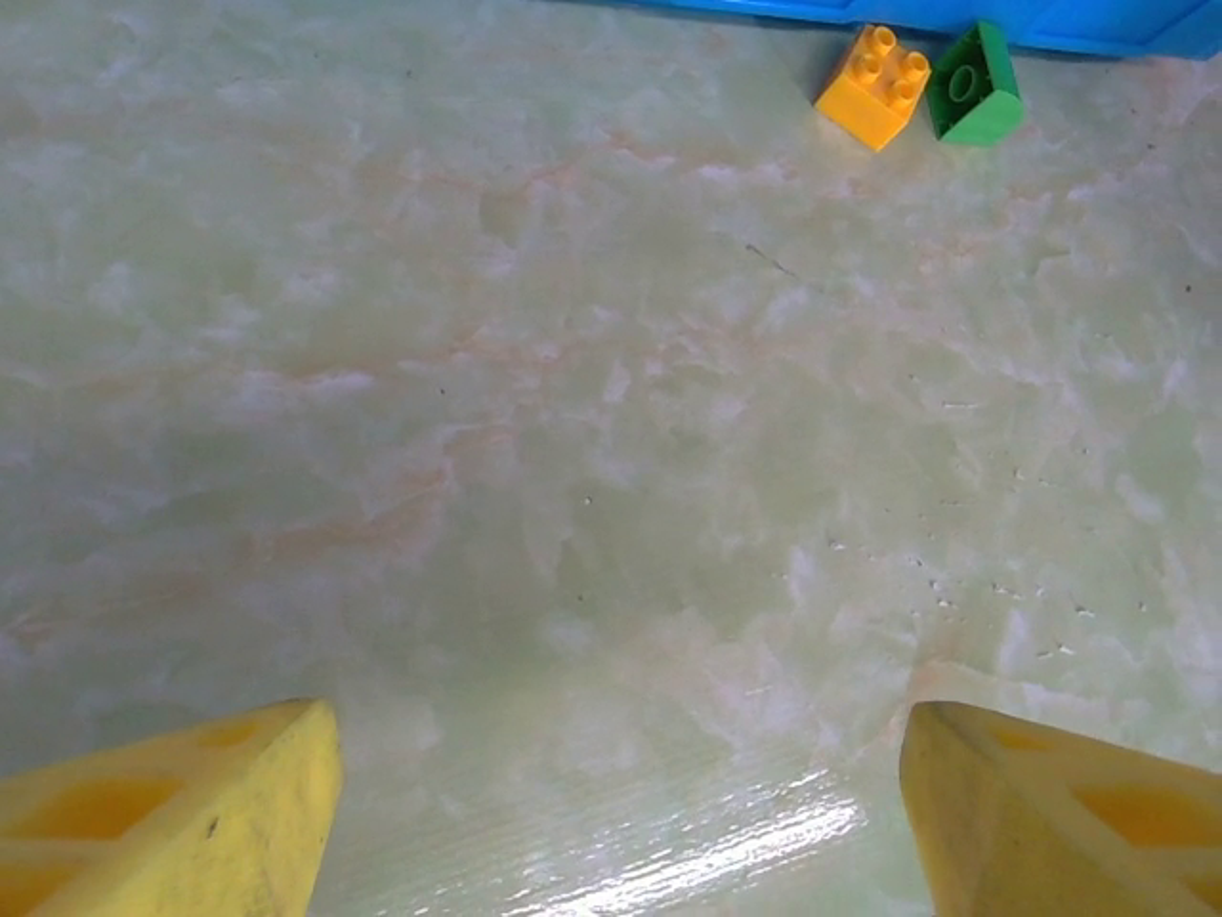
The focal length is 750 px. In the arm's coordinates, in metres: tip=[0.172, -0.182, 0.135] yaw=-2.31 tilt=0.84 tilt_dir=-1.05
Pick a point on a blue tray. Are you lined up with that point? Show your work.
Blue tray: pixel (1152, 29)
Going straight down, the gripper lands at: (476, 679)
Error right in the image ≈ 0.259 m
Error up in the image ≈ 0.265 m
Image right, in the arm's axes = (cos(yaw), sin(yaw)) = (cos(-2.31), sin(-2.31)) = (-0.674, -0.739)
Image up, in the arm's axes = (-sin(yaw), cos(yaw)) = (0.739, -0.674)
Move = error right × image right + error up × image up = 0.259 × (-0.674, -0.739) + 0.265 × (0.739, -0.674) = (0.021, -0.370) m
Goal = tip + move = (0.172, -0.182) + (0.021, -0.370) = (0.193, -0.552) m
Distance to move = √(0.021² + (-0.370)²) = 0.371 m
Lined up (within 0.02 m)? 0.371 ≥ 0.02, so no
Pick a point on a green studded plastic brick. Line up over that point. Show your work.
Green studded plastic brick: pixel (974, 86)
Going straight down, the gripper lands at: (476, 679)
Error right in the image ≈ 0.176 m
Error up in the image ≈ 0.224 m
Image right, in the arm's axes = (cos(yaw), sin(yaw)) = (cos(-2.31), sin(-2.31)) = (-0.674, -0.739)
Image up, in the arm's axes = (-sin(yaw), cos(yaw)) = (0.739, -0.674)
Move = error right × image right + error up × image up = 0.176 × (-0.674, -0.739) + 0.224 × (0.739, -0.674) = (0.047, -0.281) m
Goal = tip + move = (0.172, -0.182) + (0.047, -0.281) = (0.219, -0.463) m
Distance to move = √(0.047² + (-0.281)²) = 0.285 m
Lined up already (within 0.02 m)? 0.285 ≥ 0.02, so no
